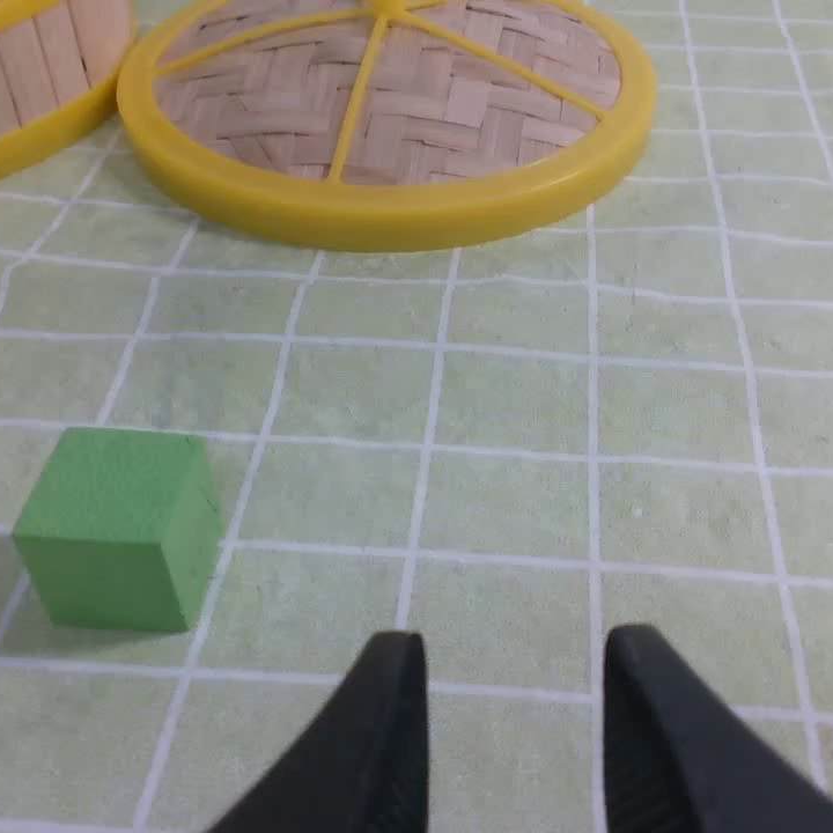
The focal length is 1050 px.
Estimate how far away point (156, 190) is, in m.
0.398
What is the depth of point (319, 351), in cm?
33.1
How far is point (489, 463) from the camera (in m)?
0.297
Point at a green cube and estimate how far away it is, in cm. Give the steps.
Location: (118, 528)
Opposite edges: (16, 522), (223, 537)
Size in the image = sqrt((223 - 16)^2 + (537 - 522)^2) = 208 px
Actual size: about 5.1 cm
Distance = focal length * actual size / size in the image = 1050 * 5.1 / 208 = 25.7 cm
